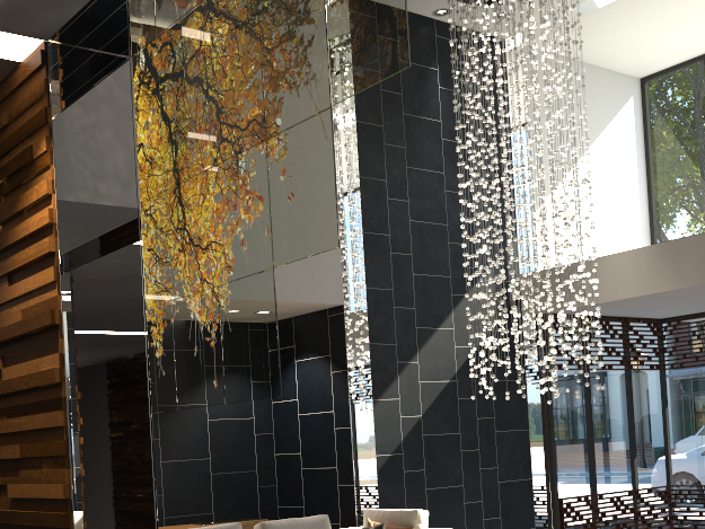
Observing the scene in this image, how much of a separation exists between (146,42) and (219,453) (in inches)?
279

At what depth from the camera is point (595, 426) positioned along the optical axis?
1184 centimetres

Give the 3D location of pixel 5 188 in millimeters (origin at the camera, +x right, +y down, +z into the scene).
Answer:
(-1233, -269, 3455)

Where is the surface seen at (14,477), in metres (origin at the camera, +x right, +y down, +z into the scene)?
(-1.21, 0.75, 3.32)

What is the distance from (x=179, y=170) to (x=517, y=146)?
516 cm

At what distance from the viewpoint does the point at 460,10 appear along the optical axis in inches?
406

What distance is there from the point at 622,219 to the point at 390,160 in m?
3.91

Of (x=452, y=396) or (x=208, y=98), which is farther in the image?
(x=452, y=396)

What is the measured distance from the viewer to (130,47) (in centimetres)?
337

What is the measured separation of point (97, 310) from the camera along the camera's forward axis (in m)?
3.17

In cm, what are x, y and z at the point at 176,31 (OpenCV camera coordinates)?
(-89, -115, 506)

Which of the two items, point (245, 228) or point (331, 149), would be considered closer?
point (331, 149)

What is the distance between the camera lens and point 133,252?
3304 mm

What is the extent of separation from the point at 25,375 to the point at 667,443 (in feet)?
35.9

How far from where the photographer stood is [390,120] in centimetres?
1047

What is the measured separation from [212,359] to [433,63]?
23.1 feet

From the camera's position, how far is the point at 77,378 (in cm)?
308

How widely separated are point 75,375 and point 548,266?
22.6 ft

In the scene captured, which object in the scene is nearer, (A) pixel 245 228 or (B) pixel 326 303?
(A) pixel 245 228

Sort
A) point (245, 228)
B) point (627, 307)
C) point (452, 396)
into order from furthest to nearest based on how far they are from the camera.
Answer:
point (627, 307) > point (452, 396) > point (245, 228)

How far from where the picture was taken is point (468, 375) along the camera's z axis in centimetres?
1059

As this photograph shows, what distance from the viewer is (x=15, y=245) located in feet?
11.1

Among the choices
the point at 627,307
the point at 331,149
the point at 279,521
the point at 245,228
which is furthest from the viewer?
the point at 627,307
